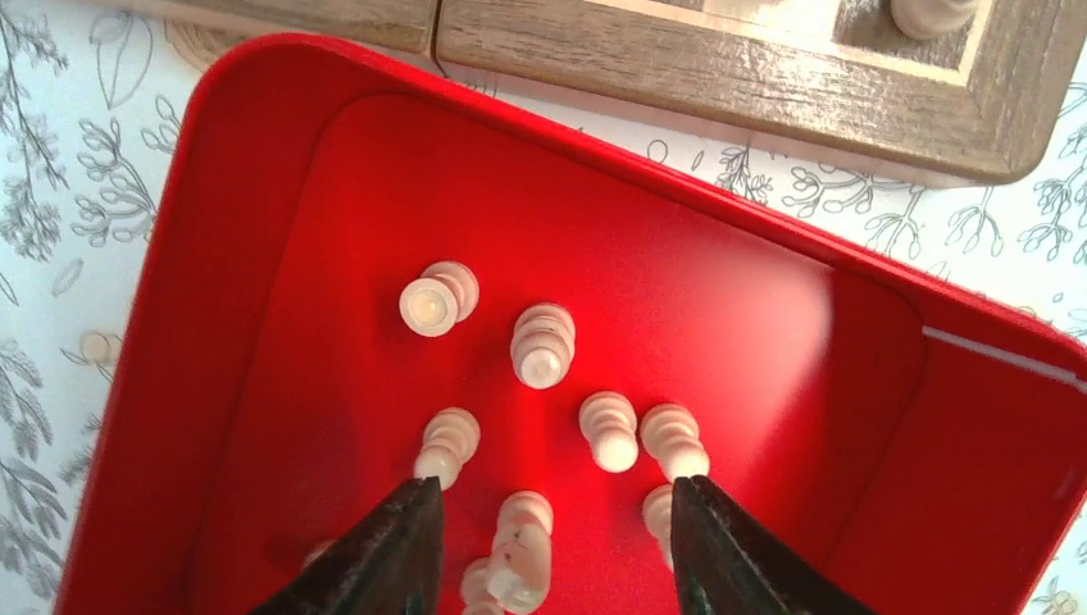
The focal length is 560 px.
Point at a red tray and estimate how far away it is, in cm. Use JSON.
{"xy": [257, 256], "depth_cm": 14.0}
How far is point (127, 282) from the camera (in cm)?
16.1
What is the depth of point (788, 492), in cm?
16.5
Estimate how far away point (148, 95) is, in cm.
15.2
